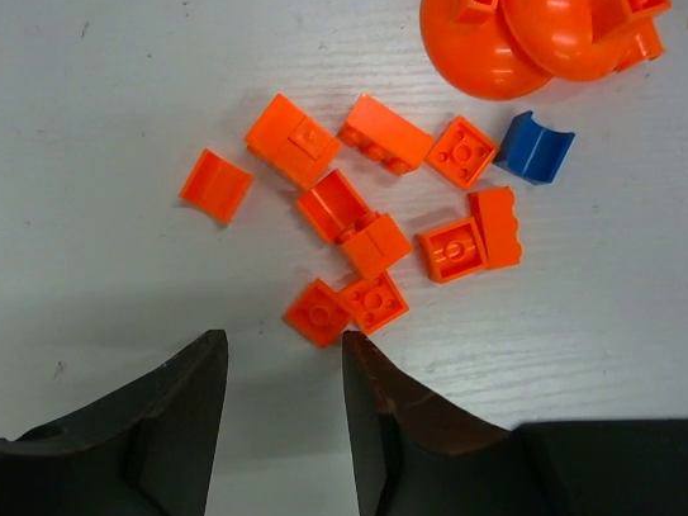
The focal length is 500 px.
Operator: Based on the image, should the gripper go left or right to approach the small orange lego located at 216,187?
Robot: left
Operator: is the robot's hand on the left or right of the square orange brick located at 452,246 in this shot?
Robot: left
